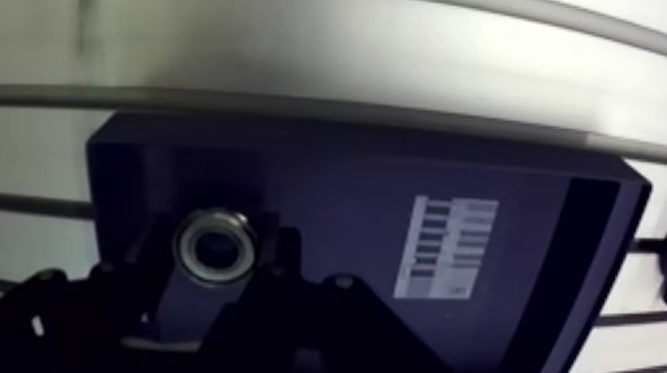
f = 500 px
Roughly how far is point x=472, y=244 from the white printed label seen at x=447, y=248 in the actual scene?
0.011 m

Roughly how far is point x=480, y=46 from point x=422, y=91 in the actual scene?
0.028 m

Roughly how far is point x=293, y=211 from point x=309, y=180 in the actual scene?
0.014 m

Roughly how far is point x=401, y=270 from point x=405, y=67 in the actual scene?
0.084 m

Of the two, point x=472, y=244 and point x=405, y=67, which one is farther back?
point x=472, y=244

